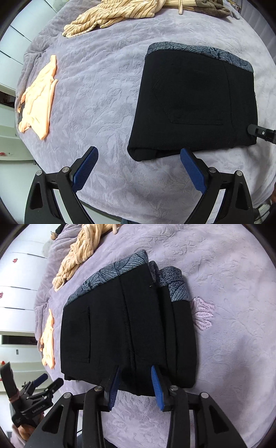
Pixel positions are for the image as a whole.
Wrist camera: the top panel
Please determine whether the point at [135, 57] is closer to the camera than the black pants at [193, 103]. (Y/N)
N
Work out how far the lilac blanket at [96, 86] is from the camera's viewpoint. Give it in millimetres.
209
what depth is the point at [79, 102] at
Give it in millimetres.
210
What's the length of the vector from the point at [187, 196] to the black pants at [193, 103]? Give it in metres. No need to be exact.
0.15
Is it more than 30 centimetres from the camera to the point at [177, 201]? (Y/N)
N
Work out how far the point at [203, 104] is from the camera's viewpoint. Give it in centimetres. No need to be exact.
14
